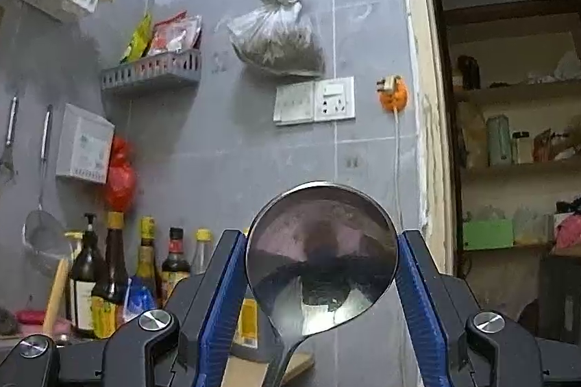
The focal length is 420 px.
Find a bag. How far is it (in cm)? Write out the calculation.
Location: (279, 38)
Opposite edges: (227, 27), (309, 12)
Size in pixels = √((309 - 227)² + (27 - 12)²) = 83 px
True size ≈ 17.5 cm
Distance = focal length · true size / size in pixels = 420 · 17.5 / 83 = 88.6 cm
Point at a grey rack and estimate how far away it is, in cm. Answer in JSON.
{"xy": [151, 72], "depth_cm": 90.4}
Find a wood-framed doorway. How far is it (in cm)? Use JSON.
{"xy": [560, 99], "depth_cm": 188.2}
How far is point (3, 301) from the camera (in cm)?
62.4
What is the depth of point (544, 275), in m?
1.251
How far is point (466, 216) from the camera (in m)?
1.928
